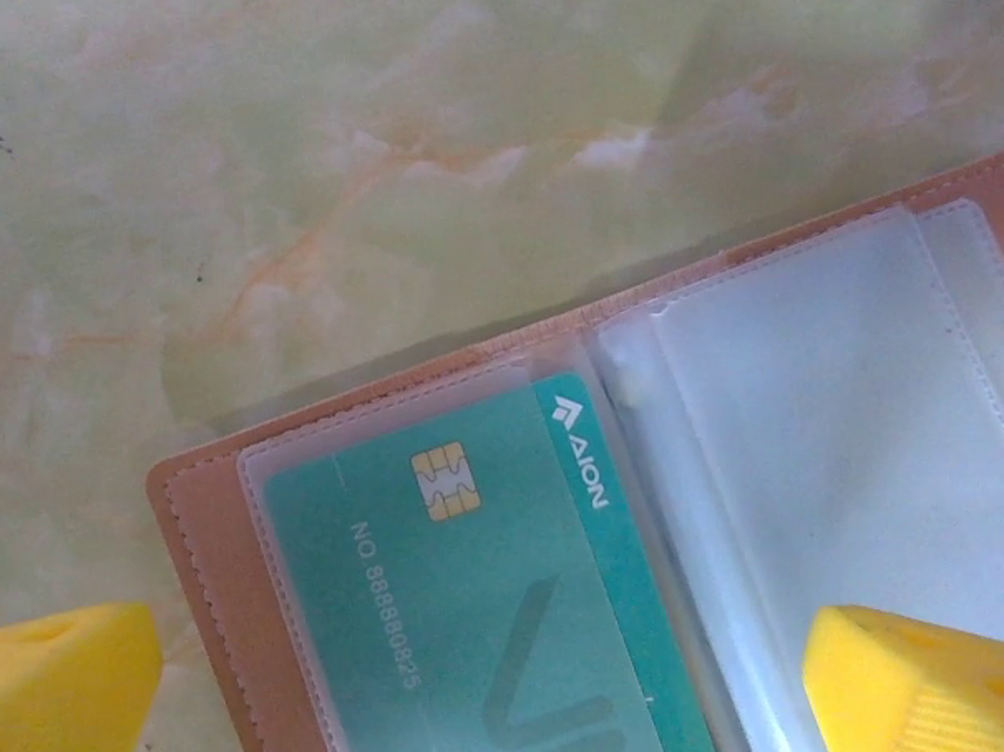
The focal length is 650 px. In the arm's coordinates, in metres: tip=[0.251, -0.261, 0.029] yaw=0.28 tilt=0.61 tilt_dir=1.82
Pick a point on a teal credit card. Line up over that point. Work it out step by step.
Teal credit card: at (490, 638)
Spot straight below the gripper: (479, 587)
Offset right in the image ≈ 0.002 m
Offset up in the image ≈ -0.008 m
Image right, in the arm's axes = (cos(yaw), sin(yaw)) = (cos(0.28), sin(0.28)) = (0.961, 0.276)
Image up, in the arm's axes = (-sin(yaw), cos(yaw)) = (-0.276, 0.961)
Move = offset right × image right + offset up × image up = 0.002 × (0.961, 0.276) + (-0.008) × (-0.276, 0.961) = (0.004, -0.007) m
Target = tip + move = (0.251, -0.261) + (0.004, -0.007) = (0.255, -0.268) m
Length of the move = √(0.004² + (-0.007)²) = 0.008 m
Lined up before moving (within 0.02 m)? 0.008 < 0.02, so yes
